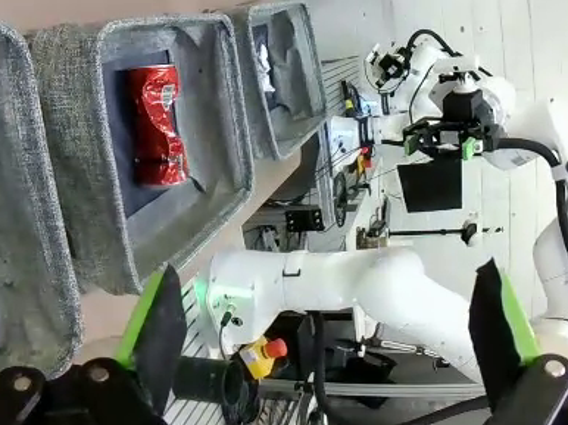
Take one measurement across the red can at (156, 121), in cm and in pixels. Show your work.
True size ≈ 11.9 cm
Opposite edges: (150, 65), (163, 186)
Size in the image = √((163 − 150)² + (186 − 65)²) = 122 px
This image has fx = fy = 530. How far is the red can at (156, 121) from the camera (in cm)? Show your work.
Depth = focal length × true size ÷ size in the image = 530 × 11.9 ÷ 122 = 51.7 cm
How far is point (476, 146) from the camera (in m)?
0.825
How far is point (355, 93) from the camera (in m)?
2.511
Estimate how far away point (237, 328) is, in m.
0.977
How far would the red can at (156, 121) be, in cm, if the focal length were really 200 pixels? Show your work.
Depth = focal length × true size ÷ size in the image = 200 × 11.9 ÷ 122 = 19.5 cm
